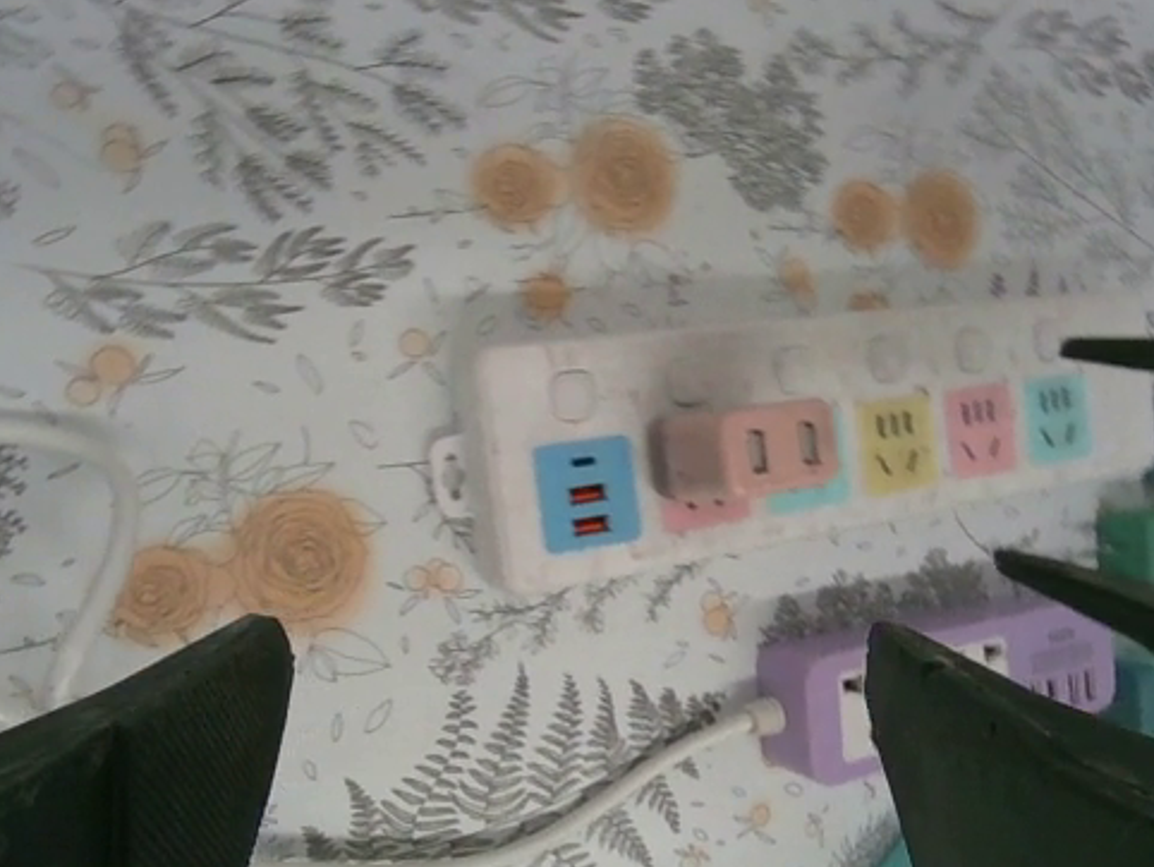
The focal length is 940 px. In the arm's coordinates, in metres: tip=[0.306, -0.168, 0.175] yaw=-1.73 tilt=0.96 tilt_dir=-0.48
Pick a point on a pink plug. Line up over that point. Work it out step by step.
Pink plug: at (748, 453)
Where the gripper would land: (365, 585)
Offset right in the picture ≈ 0.094 m
Offset up in the picture ≈ 0.039 m
Picture right, in the arm's axes = (cos(yaw), sin(yaw)) = (cos(-1.73), sin(-1.73)) = (-0.159, -0.987)
Picture up, in the arm's axes = (-sin(yaw), cos(yaw)) = (0.987, -0.159)
Move = offset right · picture right + offset up · picture up = 0.094 · (-0.159, -0.987) + 0.039 · (0.987, -0.159) = (0.024, -0.099) m
New position = tip + move = (0.306, -0.168) + (0.024, -0.099) = (0.330, -0.267) m
Length of the move = √(0.024² + (-0.099)²) = 0.102 m
Lined up to begin with (within 0.02 m)? 0.102 ≥ 0.02, so no
